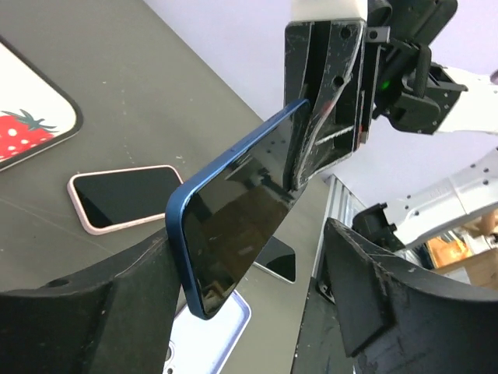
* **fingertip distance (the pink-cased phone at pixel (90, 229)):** 25.1 cm
